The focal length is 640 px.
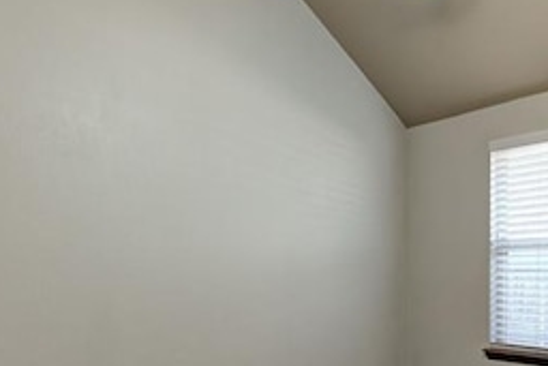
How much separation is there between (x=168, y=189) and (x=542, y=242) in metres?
2.33

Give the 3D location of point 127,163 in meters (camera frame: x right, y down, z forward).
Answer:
(-0.76, -0.08, 3.68)

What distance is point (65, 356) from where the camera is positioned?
333 cm

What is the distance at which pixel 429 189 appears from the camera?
4.80 m

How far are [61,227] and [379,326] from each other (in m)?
2.36

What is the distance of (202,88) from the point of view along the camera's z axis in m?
4.01

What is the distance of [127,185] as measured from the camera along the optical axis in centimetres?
366

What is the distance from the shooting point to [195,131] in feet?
12.9

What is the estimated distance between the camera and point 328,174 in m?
4.52

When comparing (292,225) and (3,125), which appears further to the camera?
(292,225)

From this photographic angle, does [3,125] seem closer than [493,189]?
Yes

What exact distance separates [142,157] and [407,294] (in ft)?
7.54

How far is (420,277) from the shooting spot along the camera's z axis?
478cm

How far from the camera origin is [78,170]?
3526 mm

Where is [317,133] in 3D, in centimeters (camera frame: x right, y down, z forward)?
(32, -32, 450)

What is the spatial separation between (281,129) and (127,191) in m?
1.14

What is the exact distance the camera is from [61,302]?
11.1ft

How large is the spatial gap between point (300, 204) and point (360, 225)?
1.89 ft

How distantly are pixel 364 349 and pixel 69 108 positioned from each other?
98.1 inches

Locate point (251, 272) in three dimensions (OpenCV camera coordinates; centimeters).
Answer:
(-13, 57, 403)
